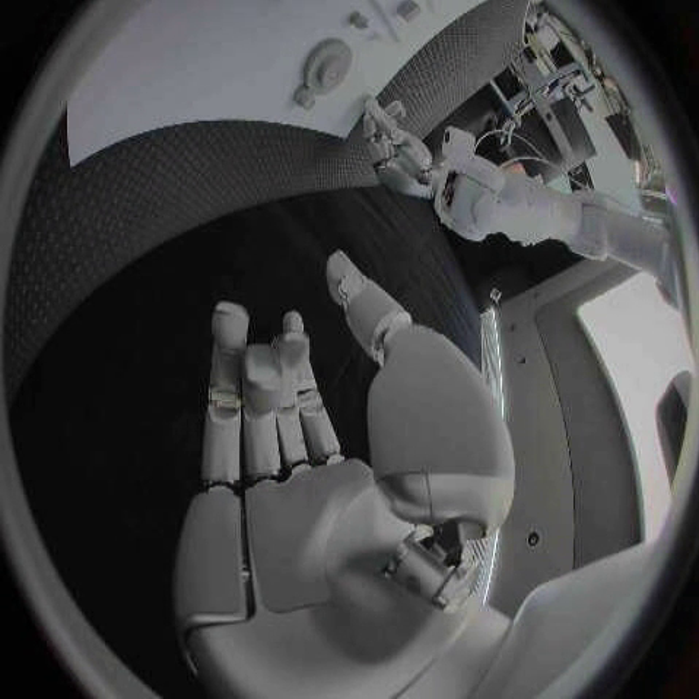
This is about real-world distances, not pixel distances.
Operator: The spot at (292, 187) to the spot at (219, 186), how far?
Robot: 17.4 centimeters
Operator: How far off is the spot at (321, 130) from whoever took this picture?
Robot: 23.4 centimeters
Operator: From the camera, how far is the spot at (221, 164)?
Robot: 16.1 centimeters
